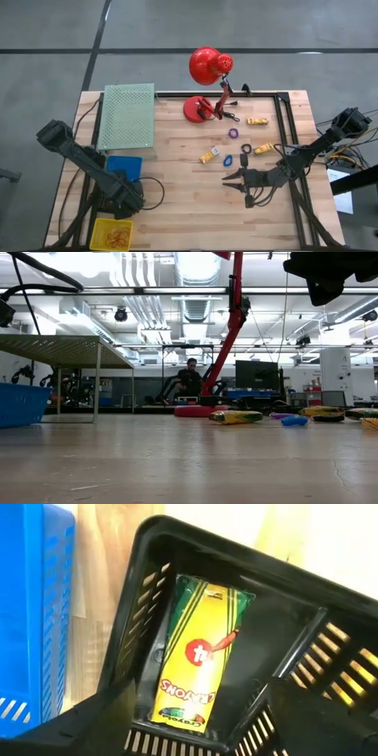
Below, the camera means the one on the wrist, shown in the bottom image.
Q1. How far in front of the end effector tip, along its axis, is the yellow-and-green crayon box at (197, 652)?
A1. Approximately 0.024 m.

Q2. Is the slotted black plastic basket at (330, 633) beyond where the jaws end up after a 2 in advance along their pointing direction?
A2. No.

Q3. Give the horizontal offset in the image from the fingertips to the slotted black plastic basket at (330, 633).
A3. It comes to 0.066 m right.

